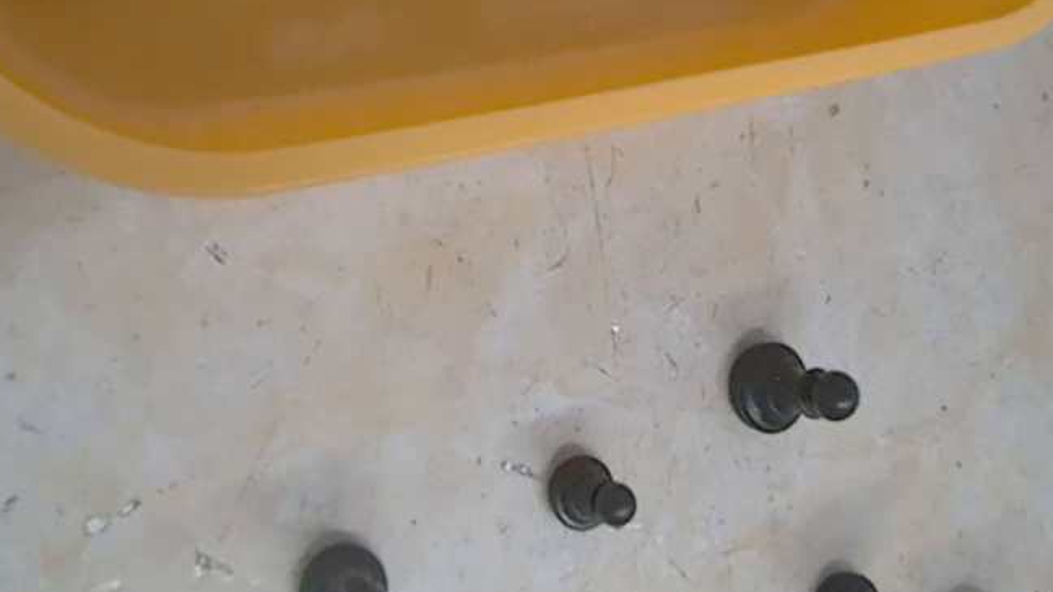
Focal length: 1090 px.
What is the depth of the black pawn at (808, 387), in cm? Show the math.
True size ≈ 3.1 cm
Opposite edges: (728, 387), (857, 387)
Size in the image = 857 - 728 = 129 px
Distance from the camera = focal length * true size / size in the image = 1090 * 3.1 / 129 = 26.2 cm
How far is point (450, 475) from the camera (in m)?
0.23
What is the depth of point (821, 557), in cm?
28.0
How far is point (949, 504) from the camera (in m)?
0.30
